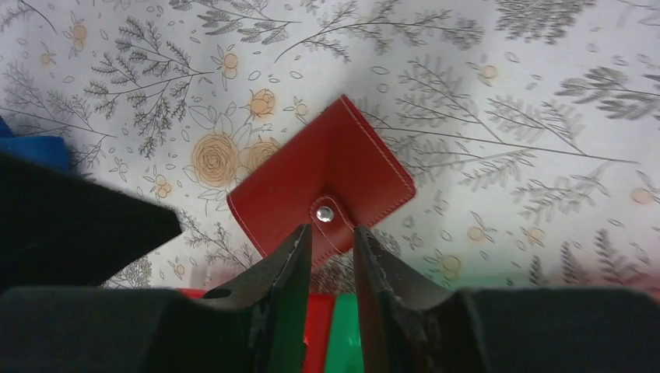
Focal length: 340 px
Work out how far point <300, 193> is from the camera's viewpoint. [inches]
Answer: 8.3 inches, roughly.
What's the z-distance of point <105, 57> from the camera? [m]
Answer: The camera is 0.263 metres from point <105, 57>.
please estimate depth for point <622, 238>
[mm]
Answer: Approximately 188 millimetres.
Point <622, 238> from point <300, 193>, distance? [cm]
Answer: 18.7 centimetres
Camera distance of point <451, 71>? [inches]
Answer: I'd say 7.9 inches.
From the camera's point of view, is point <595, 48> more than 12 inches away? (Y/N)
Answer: N
